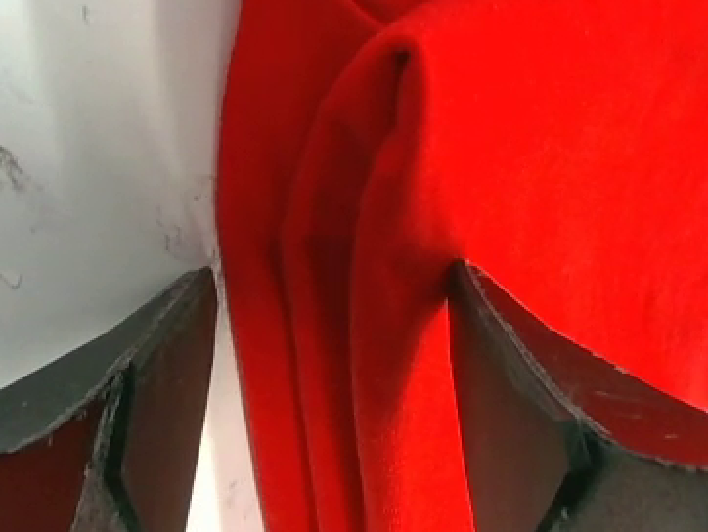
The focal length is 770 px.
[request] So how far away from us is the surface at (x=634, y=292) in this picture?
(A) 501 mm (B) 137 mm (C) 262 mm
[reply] C
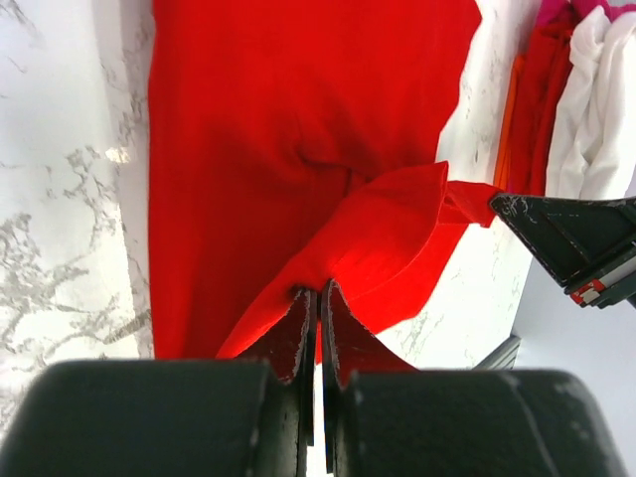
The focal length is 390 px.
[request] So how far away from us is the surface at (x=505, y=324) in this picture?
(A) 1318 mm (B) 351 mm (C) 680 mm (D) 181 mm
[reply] C
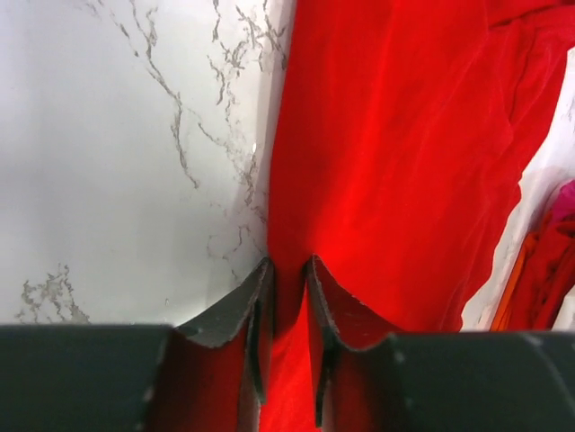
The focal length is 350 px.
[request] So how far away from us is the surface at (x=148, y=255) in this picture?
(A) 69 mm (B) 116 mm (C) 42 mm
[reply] B
